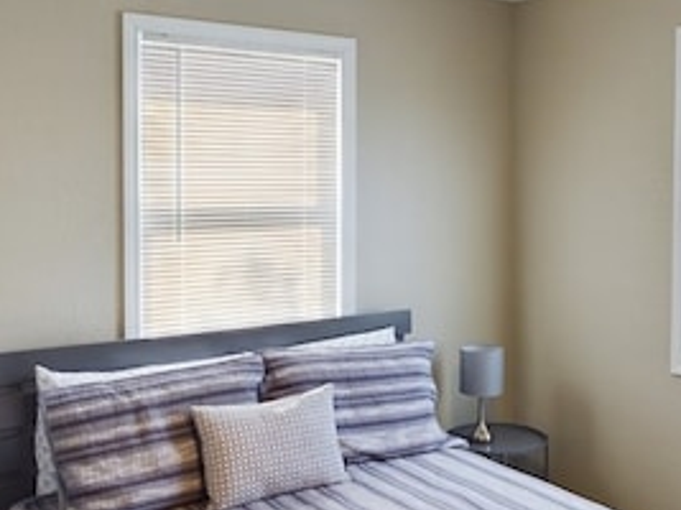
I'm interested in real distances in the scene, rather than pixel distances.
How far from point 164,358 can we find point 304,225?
755 mm

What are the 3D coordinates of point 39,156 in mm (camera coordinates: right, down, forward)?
(-979, -332, 2811)

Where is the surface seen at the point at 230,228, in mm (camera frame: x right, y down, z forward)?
(-406, -111, 3213)

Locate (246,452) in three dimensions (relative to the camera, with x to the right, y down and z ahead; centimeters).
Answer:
(-28, 59, 265)

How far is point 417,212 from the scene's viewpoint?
3653mm

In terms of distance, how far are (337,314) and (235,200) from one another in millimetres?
646

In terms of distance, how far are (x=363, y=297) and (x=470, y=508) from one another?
1.16 metres

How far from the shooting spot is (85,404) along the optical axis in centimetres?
262

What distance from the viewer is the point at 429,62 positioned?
3.61m

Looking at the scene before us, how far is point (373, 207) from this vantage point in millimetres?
3534

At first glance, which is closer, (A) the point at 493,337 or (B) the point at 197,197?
(B) the point at 197,197

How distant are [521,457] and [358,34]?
1.85 m

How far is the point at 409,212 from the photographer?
3.63 metres

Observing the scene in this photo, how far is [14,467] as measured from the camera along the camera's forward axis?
110 inches

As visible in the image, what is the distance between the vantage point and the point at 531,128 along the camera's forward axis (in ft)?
12.4

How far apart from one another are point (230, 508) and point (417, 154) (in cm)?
169

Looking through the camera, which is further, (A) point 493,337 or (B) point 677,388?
(A) point 493,337

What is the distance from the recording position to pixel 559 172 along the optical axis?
3.67 metres

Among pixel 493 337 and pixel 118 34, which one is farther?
pixel 493 337

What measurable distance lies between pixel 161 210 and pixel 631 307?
1.90 metres

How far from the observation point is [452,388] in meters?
3.80
